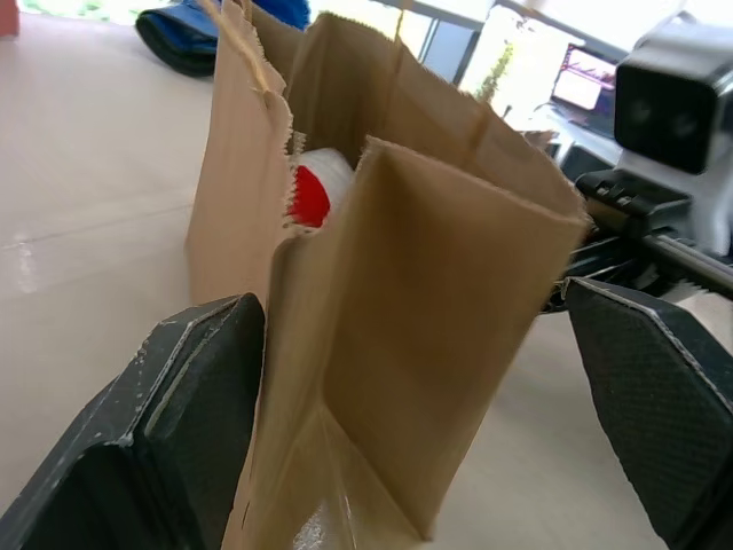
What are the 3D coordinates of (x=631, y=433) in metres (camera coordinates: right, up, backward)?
(0.044, -0.027, -0.075)

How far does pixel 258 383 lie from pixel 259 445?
19 mm

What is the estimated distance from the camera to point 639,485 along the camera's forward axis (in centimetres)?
7.4

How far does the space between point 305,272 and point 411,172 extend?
3.0 cm

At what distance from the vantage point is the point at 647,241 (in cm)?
16.4

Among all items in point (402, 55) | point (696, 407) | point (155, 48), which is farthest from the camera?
point (155, 48)

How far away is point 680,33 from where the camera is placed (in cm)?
15.2

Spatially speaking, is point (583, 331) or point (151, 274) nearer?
point (583, 331)

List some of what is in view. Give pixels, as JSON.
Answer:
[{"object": "plush toy", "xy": [312, 190]}]

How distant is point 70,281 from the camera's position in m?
0.23

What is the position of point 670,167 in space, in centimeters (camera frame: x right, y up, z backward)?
(11.4, 4.0, -17.1)

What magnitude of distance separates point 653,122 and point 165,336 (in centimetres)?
17.5

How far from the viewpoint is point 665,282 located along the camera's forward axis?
170 millimetres

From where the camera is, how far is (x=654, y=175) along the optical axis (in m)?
0.18

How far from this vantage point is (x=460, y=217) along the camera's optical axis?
0.317 feet

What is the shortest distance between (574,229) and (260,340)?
0.217ft

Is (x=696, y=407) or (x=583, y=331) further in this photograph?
(x=583, y=331)

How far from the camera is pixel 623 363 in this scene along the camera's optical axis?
0.08 m
